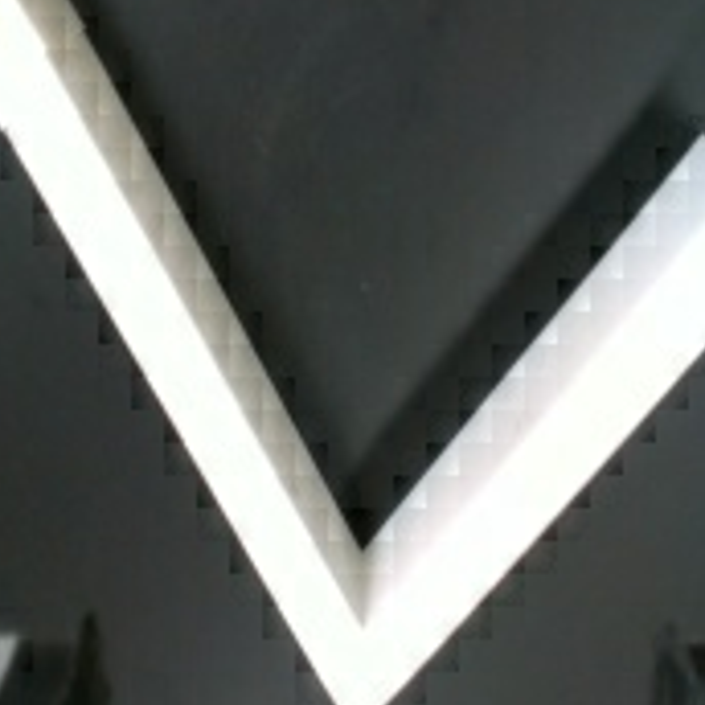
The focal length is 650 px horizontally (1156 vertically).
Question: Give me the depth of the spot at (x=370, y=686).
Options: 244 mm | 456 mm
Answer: 244 mm

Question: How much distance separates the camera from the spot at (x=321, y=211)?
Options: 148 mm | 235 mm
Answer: 235 mm

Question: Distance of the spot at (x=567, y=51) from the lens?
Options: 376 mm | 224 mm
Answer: 224 mm

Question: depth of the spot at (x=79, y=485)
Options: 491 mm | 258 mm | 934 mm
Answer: 258 mm

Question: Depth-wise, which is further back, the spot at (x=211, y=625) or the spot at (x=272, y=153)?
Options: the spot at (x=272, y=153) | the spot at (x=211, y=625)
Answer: the spot at (x=211, y=625)

